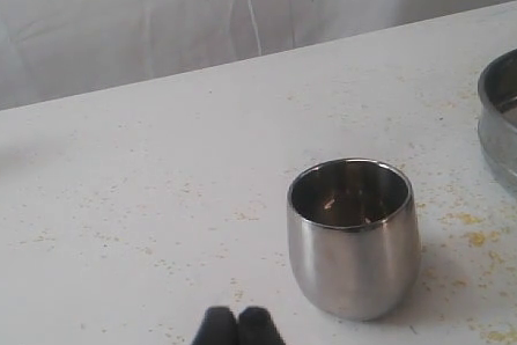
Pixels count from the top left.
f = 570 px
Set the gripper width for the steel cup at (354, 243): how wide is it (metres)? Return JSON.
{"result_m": 0.069}
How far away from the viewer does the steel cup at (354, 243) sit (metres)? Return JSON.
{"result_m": 0.284}
